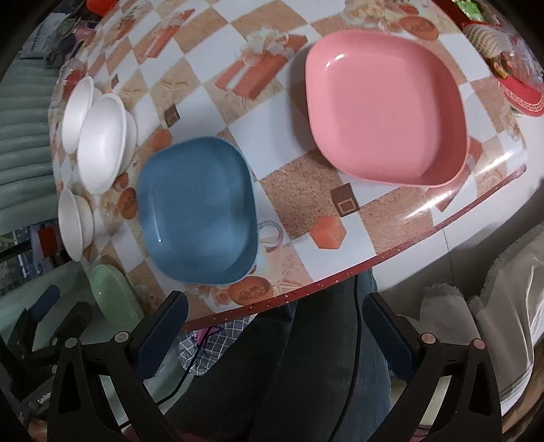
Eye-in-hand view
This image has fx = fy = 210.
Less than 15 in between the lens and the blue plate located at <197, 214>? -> yes
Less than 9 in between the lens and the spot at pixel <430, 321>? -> no
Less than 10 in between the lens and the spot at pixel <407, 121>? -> yes
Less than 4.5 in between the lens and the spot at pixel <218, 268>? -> no
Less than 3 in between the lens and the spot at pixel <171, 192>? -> no
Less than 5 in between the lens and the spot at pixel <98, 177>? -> no
